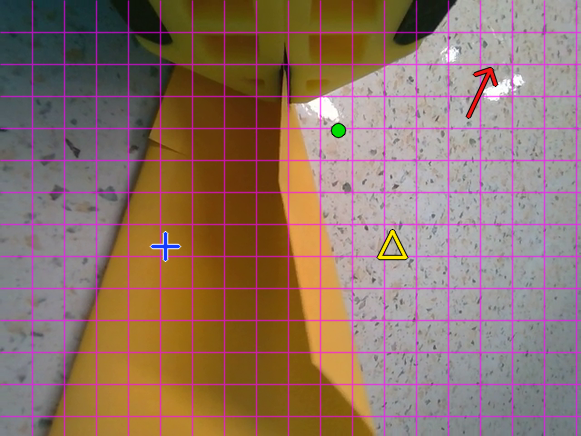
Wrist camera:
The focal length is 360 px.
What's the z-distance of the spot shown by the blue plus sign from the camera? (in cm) 8.4
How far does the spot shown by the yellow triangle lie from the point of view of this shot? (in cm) 13.4
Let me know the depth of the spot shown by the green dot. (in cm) 11.3
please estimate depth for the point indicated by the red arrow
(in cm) 15.0
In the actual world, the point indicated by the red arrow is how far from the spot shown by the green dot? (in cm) 8.7
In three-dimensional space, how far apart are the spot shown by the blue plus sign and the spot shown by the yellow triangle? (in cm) 8.4
